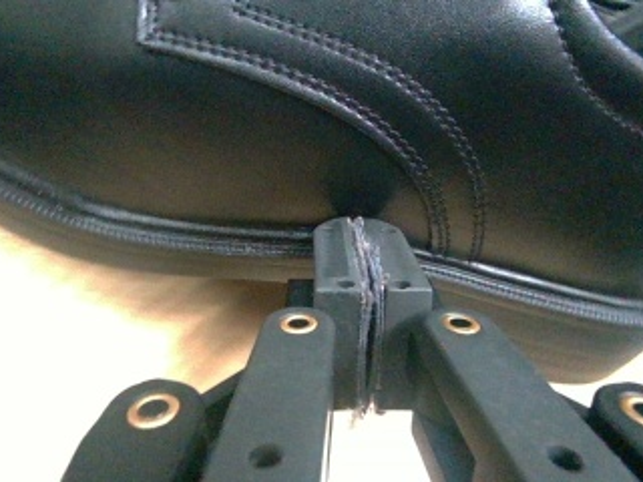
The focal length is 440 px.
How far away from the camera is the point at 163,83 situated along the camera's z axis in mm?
99

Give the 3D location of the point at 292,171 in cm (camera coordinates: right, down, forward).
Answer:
(-0.8, -1.8, 11.3)

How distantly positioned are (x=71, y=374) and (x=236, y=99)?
9.9 cm

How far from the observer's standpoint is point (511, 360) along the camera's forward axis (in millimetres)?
64

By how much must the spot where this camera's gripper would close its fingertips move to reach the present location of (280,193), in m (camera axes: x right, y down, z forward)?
(-0.018, -0.019, -0.006)

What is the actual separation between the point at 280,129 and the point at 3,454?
0.12 m

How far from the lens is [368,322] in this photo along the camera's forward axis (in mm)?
79

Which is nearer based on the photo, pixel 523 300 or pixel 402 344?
pixel 402 344

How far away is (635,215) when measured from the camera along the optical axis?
4.61 inches

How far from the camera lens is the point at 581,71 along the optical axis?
0.303ft

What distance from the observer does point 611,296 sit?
0.13 m

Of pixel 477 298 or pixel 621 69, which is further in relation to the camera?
pixel 477 298

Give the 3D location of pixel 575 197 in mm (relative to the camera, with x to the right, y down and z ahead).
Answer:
(66, -11, 114)

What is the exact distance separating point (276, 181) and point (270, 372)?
0.07m

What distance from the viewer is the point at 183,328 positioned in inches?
5.96

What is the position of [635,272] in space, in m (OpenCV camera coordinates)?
(0.092, 0.009, 0.128)

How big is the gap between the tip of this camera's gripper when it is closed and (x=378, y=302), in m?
0.04

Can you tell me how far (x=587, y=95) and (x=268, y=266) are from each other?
8.6cm

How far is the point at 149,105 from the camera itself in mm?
102

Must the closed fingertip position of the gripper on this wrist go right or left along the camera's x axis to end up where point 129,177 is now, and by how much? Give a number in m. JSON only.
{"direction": "left", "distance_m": 0.058}

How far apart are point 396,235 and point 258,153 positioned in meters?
0.04

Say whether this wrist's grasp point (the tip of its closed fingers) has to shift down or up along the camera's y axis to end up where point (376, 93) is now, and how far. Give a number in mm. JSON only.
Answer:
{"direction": "up", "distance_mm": 37}

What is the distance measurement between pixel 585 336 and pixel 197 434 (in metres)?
0.12

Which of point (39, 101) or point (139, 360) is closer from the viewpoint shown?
point (39, 101)

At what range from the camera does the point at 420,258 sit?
0.358ft
